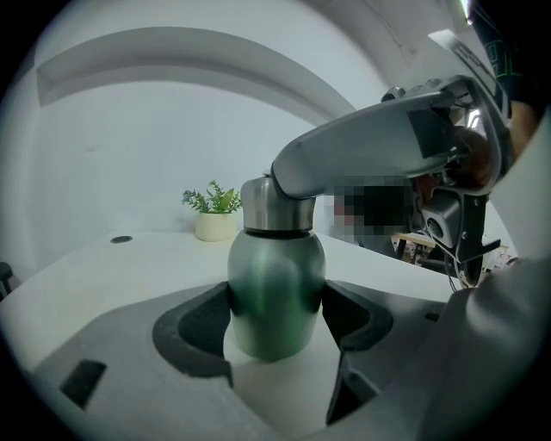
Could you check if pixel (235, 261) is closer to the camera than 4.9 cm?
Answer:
no
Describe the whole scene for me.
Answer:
A gripper's dark-padded jaws are around a green bottle with a silver metallic top on a white table. A second grey mechanical arm or gripper reaches in from the right and touches the bottle's top. Behind them are a potted plant and a white wall with an arched recess, and part of the background on the right is pixelated.
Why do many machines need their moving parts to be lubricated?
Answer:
Lubrication reduces friction between moving parts, which cuts down on wear and heat.
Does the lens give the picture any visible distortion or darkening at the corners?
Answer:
Yes, the wide-angle lens bends straight lines and leaves the corners dark.
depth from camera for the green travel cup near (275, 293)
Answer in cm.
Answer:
6 cm
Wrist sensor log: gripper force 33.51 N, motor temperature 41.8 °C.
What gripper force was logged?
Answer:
33.51 N
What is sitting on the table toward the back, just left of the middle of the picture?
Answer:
It is a leafy green plant in a small pale pot.
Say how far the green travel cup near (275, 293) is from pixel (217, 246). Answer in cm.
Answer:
29 cm
